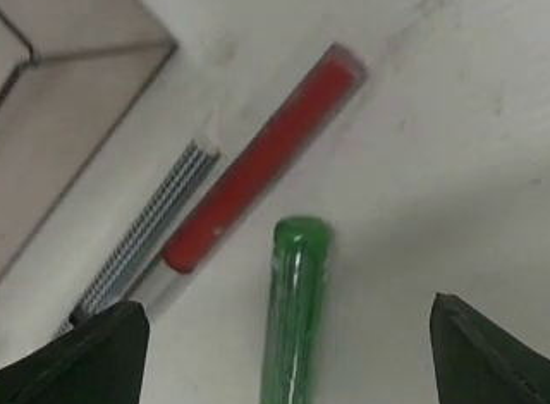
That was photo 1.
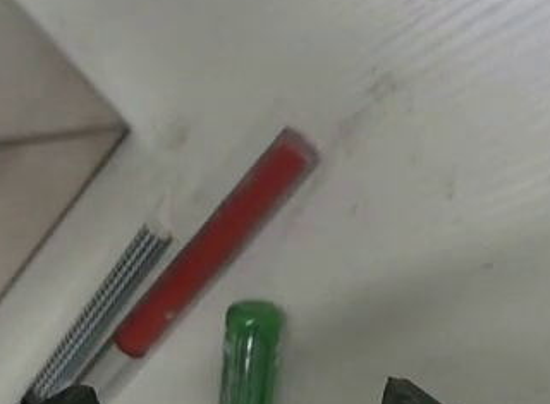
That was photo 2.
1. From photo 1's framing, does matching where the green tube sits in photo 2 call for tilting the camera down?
no
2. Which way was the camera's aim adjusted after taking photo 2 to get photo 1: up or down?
down
